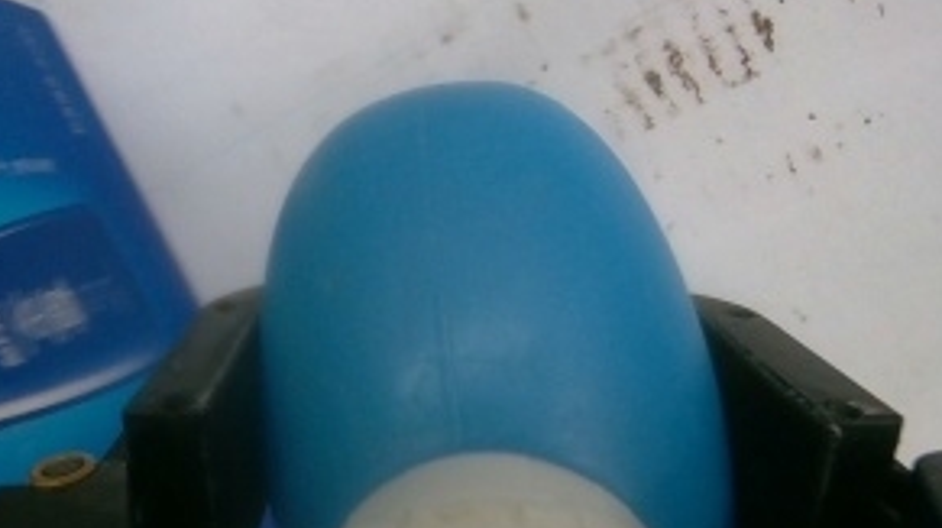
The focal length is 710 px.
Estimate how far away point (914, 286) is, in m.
0.292
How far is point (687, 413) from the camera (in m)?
0.080
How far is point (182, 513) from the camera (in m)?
0.075
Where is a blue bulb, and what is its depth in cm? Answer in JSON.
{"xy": [483, 328], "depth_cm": 7.5}
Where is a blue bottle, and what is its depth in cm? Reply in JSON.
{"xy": [493, 396], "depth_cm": 7.3}
